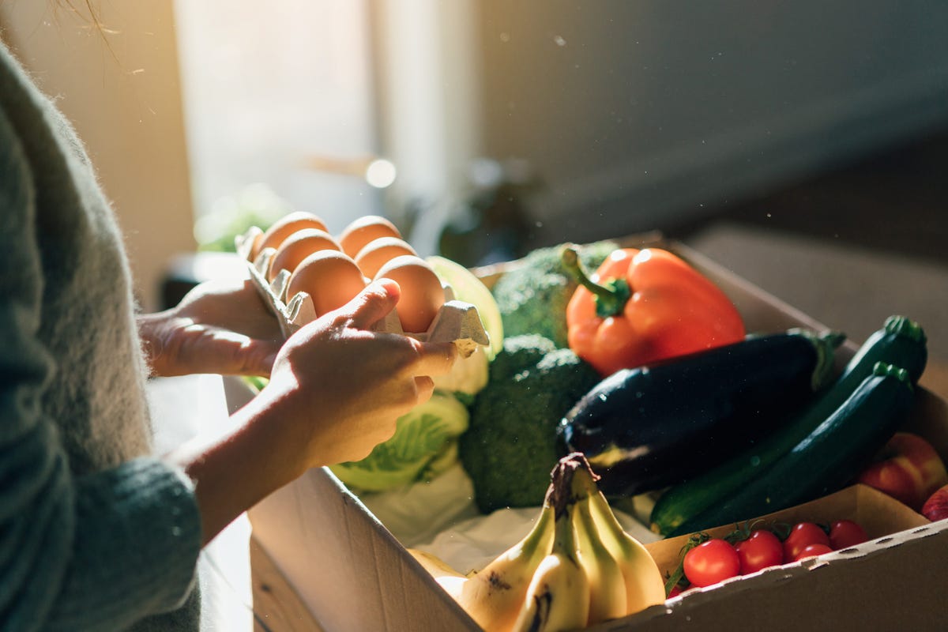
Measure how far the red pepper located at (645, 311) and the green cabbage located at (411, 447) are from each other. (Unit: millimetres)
181 mm

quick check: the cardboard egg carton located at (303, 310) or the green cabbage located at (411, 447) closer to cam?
the cardboard egg carton

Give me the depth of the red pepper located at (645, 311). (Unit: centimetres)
94.7 cm

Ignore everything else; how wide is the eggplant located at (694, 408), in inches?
2.8 in

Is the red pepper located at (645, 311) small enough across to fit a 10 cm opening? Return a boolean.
true

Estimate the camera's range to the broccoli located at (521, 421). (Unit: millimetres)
923 mm

